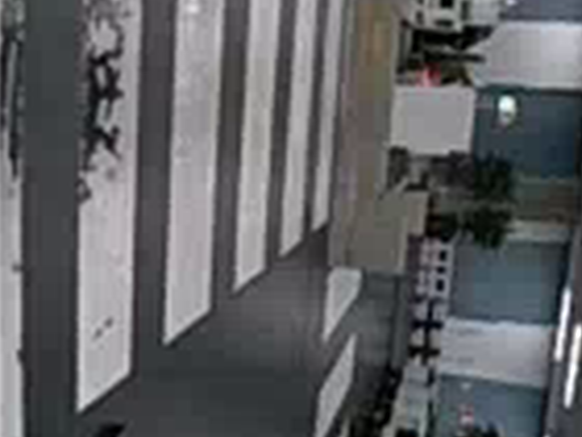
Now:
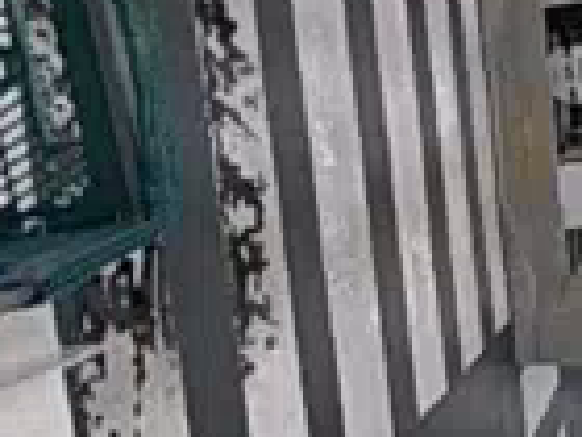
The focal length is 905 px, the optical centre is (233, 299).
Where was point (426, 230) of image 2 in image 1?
[269, 106]
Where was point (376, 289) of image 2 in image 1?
[216, 153]
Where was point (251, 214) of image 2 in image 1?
[112, 38]
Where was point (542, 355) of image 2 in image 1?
[350, 260]
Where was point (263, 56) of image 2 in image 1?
out of view
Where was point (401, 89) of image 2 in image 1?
out of view
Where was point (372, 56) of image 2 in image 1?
out of view
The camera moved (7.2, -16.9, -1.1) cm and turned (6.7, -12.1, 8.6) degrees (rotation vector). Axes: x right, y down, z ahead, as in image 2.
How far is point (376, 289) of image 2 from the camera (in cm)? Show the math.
Match in image 1: (216, 153)
Lens distortion: small
With the camera's turn undone = (216, 153) rotated by (-6.7, 12.1, -8.6) degrees = (394, 248)
Disparity in y = 248 - 289 = -41 px
Pixels from centre = 248 - 299 = -51 px
Depth = (focal length * move down - pixels from centre * move ahead) / disparity = (905 * (-16.9) - (-51) * (-1.1)) / (-41) = (-15294.5 - 56.1) / (-41) = -15350.6 / (-41) = 374.4 cm
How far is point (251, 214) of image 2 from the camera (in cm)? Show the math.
Match in image 1: (112, 38)
Lens distortion: small
With the camera's turn undone = (112, 38) rotated by (-6.7, 12.1, -8.6) degrees = (276, 157)
Disparity in y = 157 - 214 = -57 px
Pixels from centre = 157 - 299 = -142 px
Depth = (focal length * move down - pixels from centre * move ahead) / disparity = (905 * (-16.9) - (-142) * (-1.1)) / (-57) = (-15294.5 - 156.2) / (-57) = -15450.7 / (-57) = 271.1 cm
